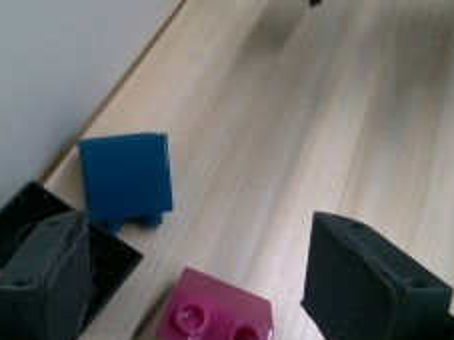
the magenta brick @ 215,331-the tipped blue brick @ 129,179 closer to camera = magenta brick
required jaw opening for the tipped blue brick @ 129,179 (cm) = 3
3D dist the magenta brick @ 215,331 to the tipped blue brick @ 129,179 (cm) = 6
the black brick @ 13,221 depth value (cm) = 14
